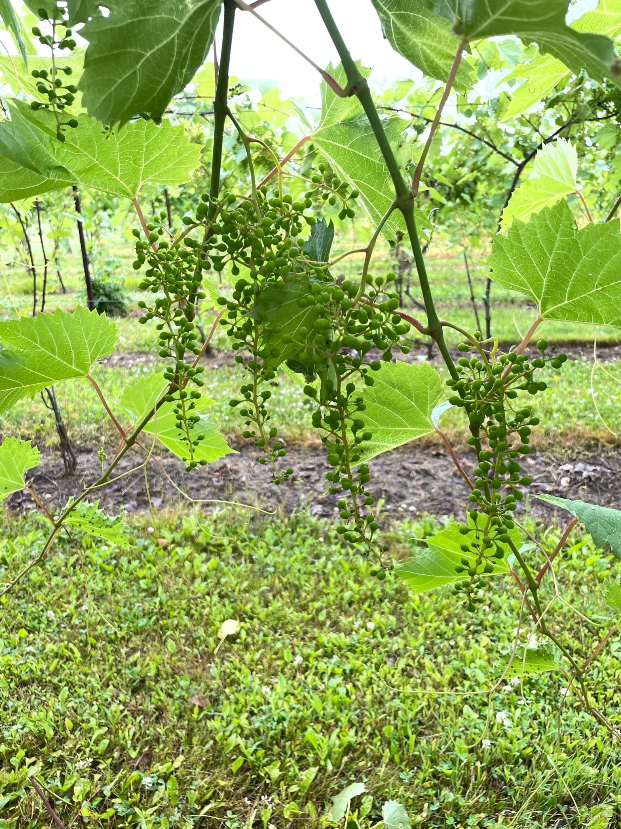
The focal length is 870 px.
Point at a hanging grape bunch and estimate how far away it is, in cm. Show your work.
Position in the image: (496, 453)
Edges: (471, 610), (506, 354)
Size in pixels = √((506 − 471)² + (610 − 354)²) = 258 px
Physical size ≈ 12.2 cm
Depth = focal length × physical size / size in pixels = 870 × 12.2 / 258 = 41.1 cm
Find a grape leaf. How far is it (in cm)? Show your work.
Position in the image: (361, 153)
Edges: (328, 67), (402, 234)
Size in pixels = √((402 − 328)² + (234 − 67)²) = 183 px
Physical size ≈ 11.0 cm
Depth = focal length × physical size / size in pixels = 870 × 11.0 / 183 = 52.3 cm
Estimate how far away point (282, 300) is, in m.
0.416
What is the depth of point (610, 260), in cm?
45.6
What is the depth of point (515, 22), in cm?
37.0
